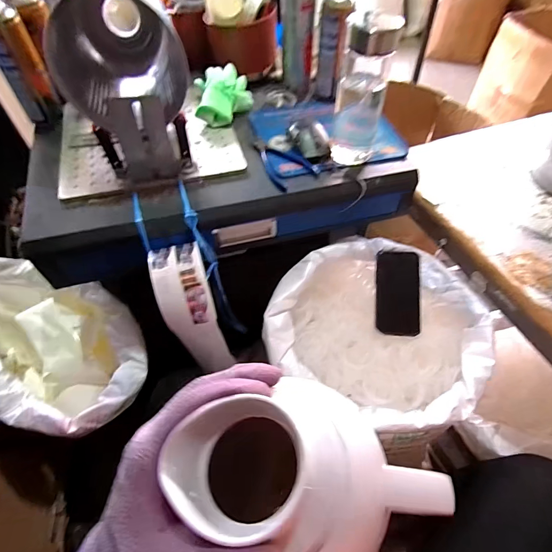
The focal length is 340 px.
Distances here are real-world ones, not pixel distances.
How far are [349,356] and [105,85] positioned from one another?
2.048 ft

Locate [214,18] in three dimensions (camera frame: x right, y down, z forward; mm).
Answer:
(-115, -482, 713)

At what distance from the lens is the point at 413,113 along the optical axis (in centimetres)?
134.0

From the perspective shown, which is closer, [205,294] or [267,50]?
[205,294]

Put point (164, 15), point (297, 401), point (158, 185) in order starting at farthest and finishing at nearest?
point (158, 185) > point (164, 15) > point (297, 401)

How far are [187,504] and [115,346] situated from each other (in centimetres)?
60.6

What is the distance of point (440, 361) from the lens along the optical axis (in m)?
0.599

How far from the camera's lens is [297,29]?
70.1cm

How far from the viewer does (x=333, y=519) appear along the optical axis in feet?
0.598

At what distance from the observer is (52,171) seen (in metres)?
0.590

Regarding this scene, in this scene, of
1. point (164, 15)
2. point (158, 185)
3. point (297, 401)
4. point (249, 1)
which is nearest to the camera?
point (297, 401)

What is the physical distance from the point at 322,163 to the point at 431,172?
0.371m

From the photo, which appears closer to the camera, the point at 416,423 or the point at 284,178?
the point at 416,423

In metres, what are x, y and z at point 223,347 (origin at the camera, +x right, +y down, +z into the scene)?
(-0.086, 0.119, 0.563)

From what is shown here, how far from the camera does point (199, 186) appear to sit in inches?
23.15

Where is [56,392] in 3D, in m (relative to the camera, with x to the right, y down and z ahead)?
(-0.422, 0.228, 0.665)

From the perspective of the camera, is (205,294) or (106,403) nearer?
(205,294)

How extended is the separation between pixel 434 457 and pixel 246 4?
1.121 metres

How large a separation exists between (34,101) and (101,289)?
0.345m

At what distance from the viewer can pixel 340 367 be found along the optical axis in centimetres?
60.7

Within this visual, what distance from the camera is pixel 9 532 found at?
0.757 meters

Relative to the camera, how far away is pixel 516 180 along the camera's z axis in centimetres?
73.4

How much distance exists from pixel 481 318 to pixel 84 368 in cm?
74.7
